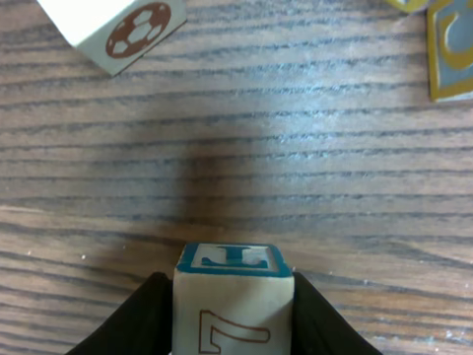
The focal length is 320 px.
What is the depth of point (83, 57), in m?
0.105
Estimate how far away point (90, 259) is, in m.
0.109
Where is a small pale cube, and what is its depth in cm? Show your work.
Location: (234, 281)
Endpoints: (173, 299), (292, 299)
Size in the image = 292 - 173 = 119 px
Physical size ≈ 2.8 cm
Distance from the camera = focal length * physical size / size in the image = 320 * 2.8 / 119 = 7.5 cm
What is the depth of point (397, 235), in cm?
10.6
